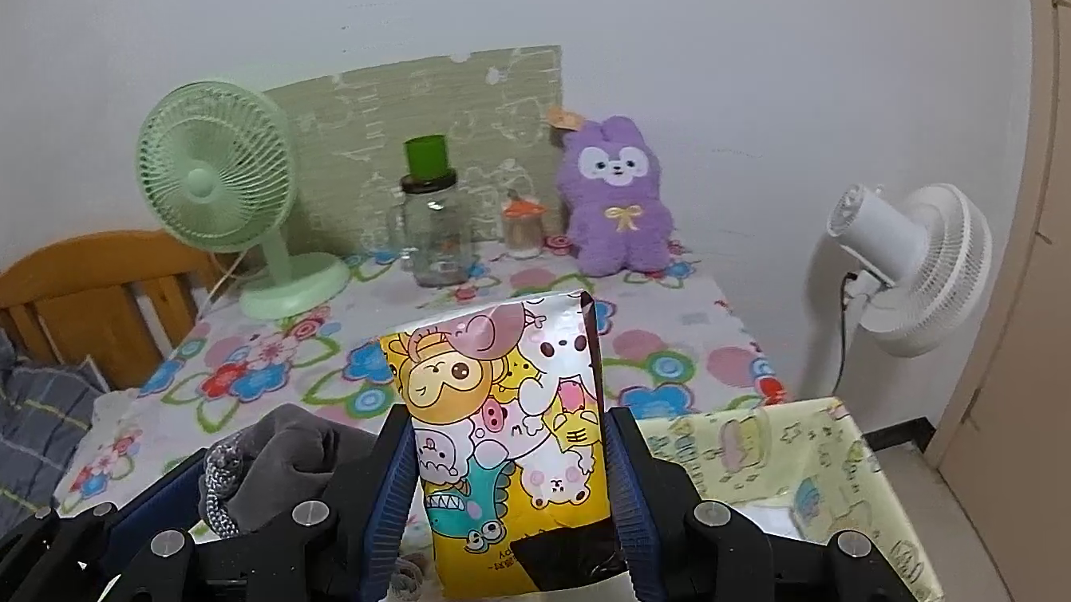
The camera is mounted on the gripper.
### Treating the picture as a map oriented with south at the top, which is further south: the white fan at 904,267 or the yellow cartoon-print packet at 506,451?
the white fan

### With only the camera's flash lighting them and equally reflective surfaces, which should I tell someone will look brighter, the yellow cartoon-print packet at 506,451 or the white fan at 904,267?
the yellow cartoon-print packet

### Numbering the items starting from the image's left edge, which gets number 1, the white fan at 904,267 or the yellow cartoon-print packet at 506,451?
the yellow cartoon-print packet

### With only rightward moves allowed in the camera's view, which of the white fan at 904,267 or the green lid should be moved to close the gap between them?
the green lid

